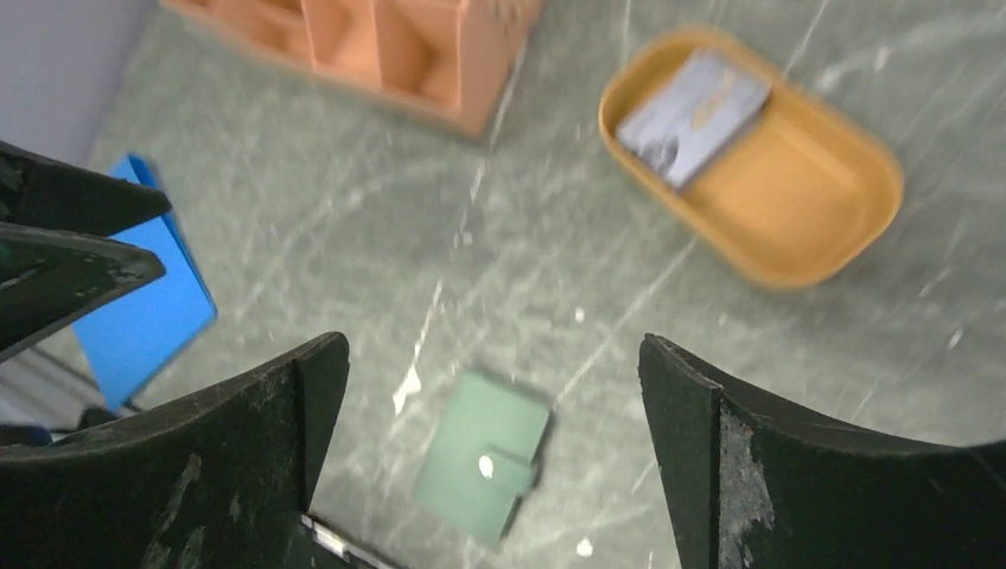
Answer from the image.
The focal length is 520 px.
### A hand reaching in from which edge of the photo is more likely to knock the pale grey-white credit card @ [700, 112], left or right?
right

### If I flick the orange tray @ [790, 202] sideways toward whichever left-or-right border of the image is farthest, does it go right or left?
left

